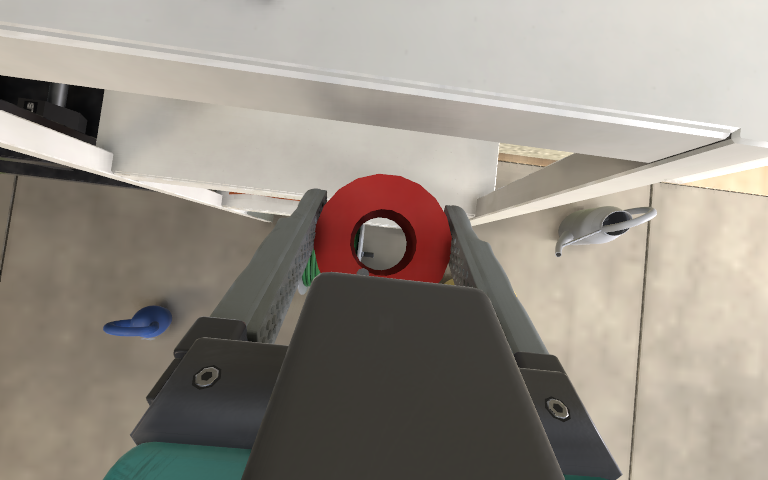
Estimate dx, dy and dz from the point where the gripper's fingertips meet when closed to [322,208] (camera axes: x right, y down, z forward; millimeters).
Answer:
(-33, 0, -14)

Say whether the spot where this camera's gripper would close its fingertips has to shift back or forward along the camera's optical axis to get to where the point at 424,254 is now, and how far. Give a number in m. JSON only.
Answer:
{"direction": "back", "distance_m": 0.027}

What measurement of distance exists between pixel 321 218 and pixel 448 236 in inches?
2.41

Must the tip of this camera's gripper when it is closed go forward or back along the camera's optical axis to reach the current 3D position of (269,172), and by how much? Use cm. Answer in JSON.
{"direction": "forward", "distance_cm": 30.9}

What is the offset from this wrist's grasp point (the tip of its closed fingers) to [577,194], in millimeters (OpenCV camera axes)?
(179, -26, 105)

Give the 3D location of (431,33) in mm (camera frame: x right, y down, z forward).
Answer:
(22, -97, 137)

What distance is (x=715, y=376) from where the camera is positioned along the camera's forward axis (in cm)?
134.9

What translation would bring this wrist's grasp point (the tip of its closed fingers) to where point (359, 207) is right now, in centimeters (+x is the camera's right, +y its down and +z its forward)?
(-1.2, 0.1, -2.8)

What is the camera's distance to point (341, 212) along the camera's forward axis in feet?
0.456

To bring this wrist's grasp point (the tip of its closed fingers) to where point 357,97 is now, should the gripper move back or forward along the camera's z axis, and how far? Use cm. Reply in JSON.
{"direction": "back", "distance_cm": 2.1}

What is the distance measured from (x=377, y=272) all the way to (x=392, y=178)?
0.163ft

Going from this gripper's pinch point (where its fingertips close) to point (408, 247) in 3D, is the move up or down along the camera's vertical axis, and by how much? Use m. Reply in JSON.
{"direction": "down", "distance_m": 0.021}

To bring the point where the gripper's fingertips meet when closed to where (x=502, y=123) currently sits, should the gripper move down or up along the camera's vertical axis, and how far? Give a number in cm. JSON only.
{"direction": "up", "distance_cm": 4.6}

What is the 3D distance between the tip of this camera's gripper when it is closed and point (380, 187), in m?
0.029

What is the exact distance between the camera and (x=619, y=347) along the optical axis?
1328 millimetres

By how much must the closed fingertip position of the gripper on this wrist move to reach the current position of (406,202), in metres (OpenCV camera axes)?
(0.010, -0.001, -0.027)

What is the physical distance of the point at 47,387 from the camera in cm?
118.7

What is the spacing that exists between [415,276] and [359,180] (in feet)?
0.174

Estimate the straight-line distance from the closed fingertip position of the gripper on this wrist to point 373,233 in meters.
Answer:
1.117

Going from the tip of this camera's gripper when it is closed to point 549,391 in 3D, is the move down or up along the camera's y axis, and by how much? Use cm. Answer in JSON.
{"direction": "down", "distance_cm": 4.8}
